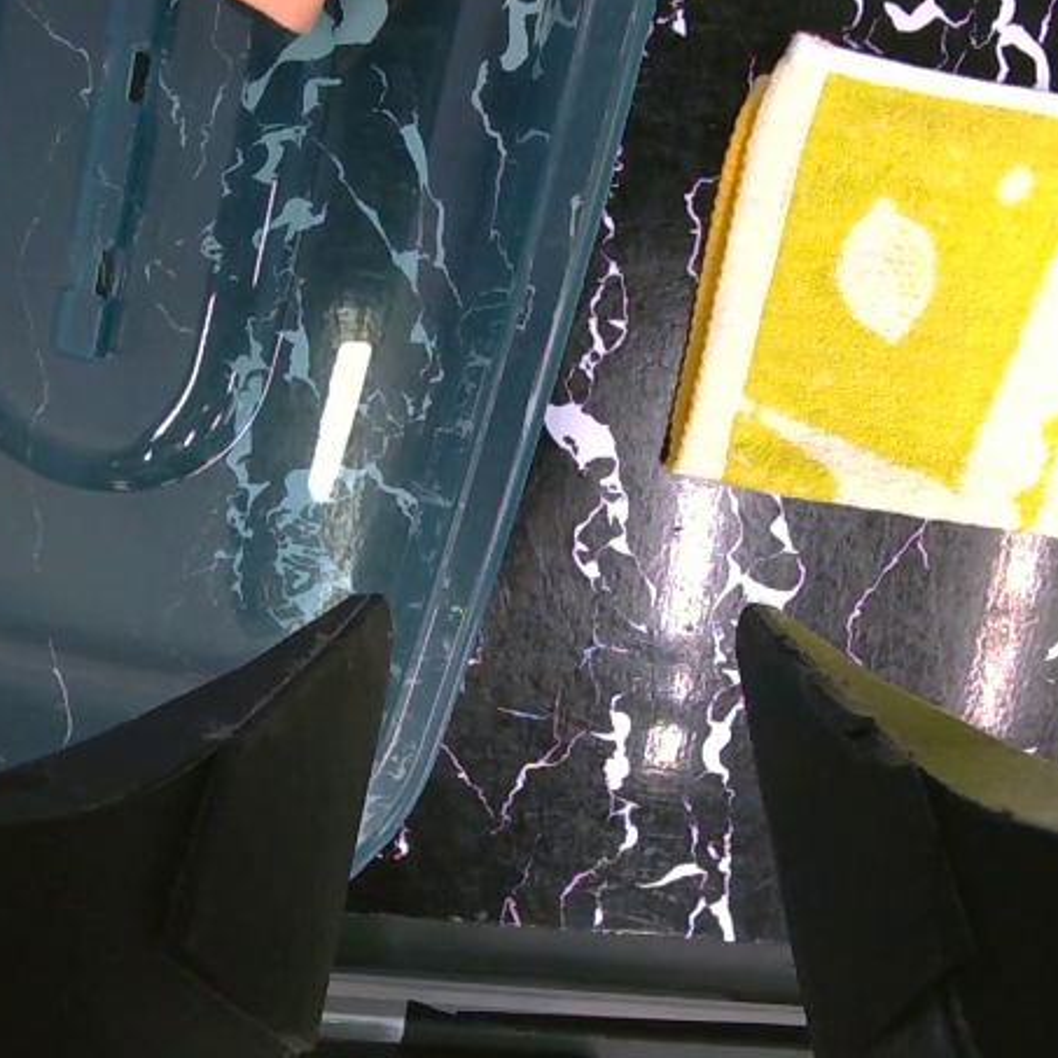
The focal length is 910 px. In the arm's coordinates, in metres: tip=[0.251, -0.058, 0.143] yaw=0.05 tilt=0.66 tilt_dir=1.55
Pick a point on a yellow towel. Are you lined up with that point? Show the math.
Yellow towel: pixel (1005, 309)
Where the gripper would land if lowered vertically: (545, 477)
Gap right in the image ≈ 0.135 m
Gap up in the image ≈ 0.052 m
Image right, in the arm's axes = (cos(yaw), sin(yaw)) = (cos(0.05), sin(0.05)) = (0.999, 0.050)
Image up, in the arm's axes = (-sin(yaw), cos(yaw)) = (-0.050, 0.999)
Move = gap right × image right + gap up × image up = 0.135 × (0.999, 0.050) + 0.052 × (-0.050, 0.999) = (0.132, 0.059) m
Goal = tip + move = (0.251, -0.058) + (0.132, 0.059) = (0.383, 0.001) m
Distance to move = √(0.132² + 0.059²) = 0.145 m
Lined up (within 0.02 m)? 0.145 ≥ 0.02, so no
